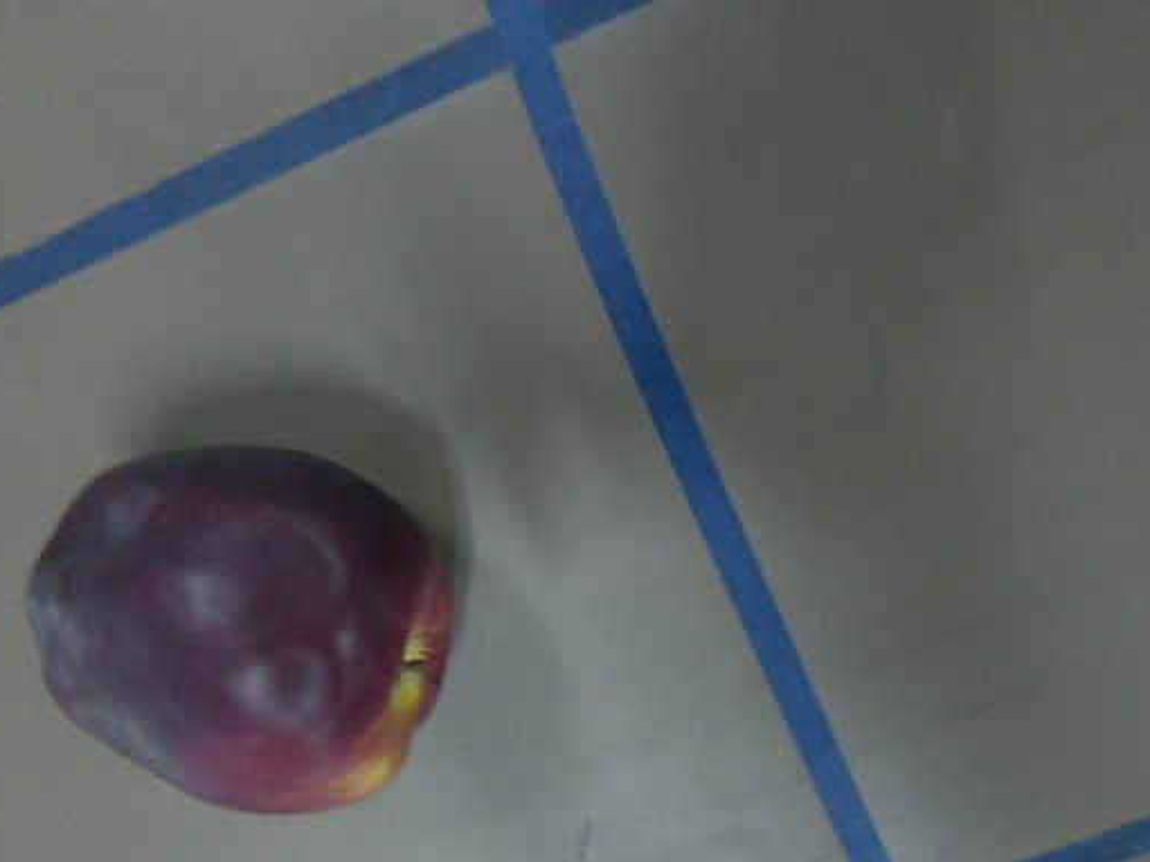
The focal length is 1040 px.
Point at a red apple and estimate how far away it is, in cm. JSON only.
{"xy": [239, 608], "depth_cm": 21.9}
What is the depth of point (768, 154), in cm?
22.9
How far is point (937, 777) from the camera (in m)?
0.26
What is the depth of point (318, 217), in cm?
23.7
